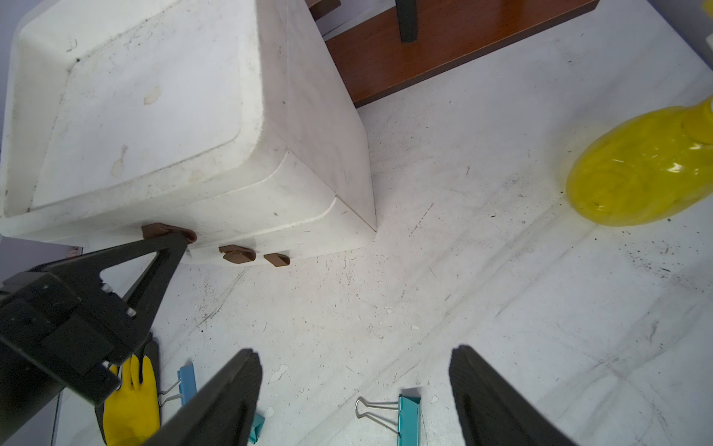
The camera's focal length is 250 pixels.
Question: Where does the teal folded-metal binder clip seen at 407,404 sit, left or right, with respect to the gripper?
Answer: right

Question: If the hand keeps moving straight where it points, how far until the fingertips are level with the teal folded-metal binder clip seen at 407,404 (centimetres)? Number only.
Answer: 10.4

